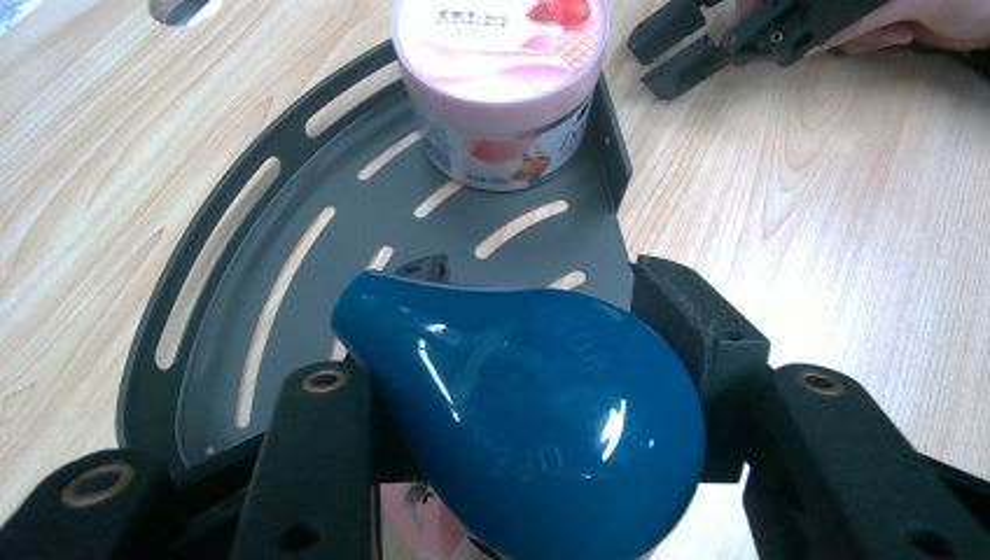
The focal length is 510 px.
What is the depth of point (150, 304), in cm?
21.3
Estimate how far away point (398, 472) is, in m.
0.082
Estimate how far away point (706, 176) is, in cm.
27.1
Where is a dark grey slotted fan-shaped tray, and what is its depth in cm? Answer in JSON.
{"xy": [311, 215], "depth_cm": 26.8}
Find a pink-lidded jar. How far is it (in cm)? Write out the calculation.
Position in the image: (500, 57)
Edge pixels: (409, 95), (591, 95)
Size in pixels = 591 - 409 = 182 px
Actual size ≈ 8.2 cm
Depth = focal length × actual size / size in pixels = 510 × 8.2 / 182 = 23.0 cm
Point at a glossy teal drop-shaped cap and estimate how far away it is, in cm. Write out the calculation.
Position in the image: (533, 388)
Edge pixels: (392, 411), (703, 439)
Size in pixels = √((703 - 392)² + (439 - 411)²) = 312 px
Actual size ≈ 4.7 cm
Depth = focal length × actual size / size in pixels = 510 × 4.7 / 312 = 7.7 cm
